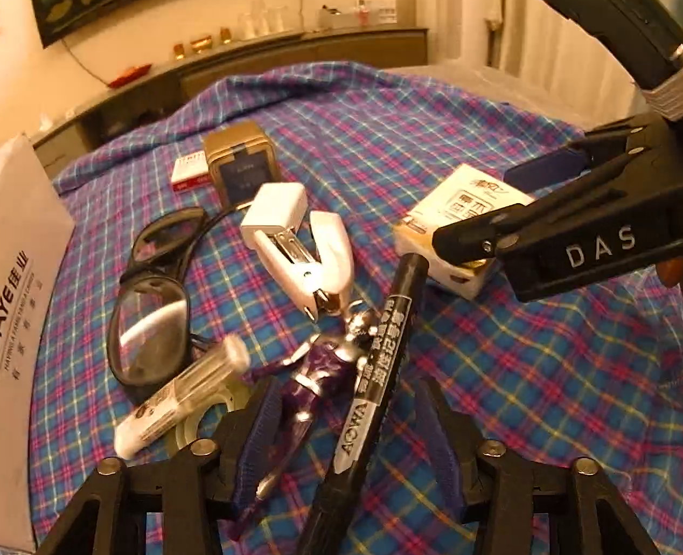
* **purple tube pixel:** Not in this picture.
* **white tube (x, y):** (177, 398)
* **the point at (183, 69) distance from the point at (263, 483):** 144 centimeters.
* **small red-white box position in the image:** (188, 172)
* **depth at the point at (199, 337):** 17 centimeters.
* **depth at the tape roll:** 13 centimeters.
